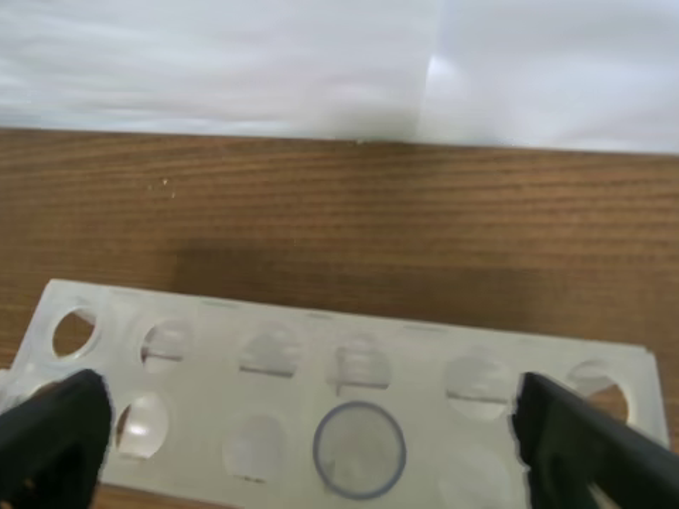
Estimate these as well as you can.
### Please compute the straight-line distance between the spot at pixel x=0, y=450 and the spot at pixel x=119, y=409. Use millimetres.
71

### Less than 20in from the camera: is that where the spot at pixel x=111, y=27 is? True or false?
true

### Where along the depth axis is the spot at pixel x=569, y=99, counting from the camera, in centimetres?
24.4

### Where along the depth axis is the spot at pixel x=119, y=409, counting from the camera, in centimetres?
13.2

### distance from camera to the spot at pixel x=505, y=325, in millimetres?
229

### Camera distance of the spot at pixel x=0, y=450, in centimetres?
6.4

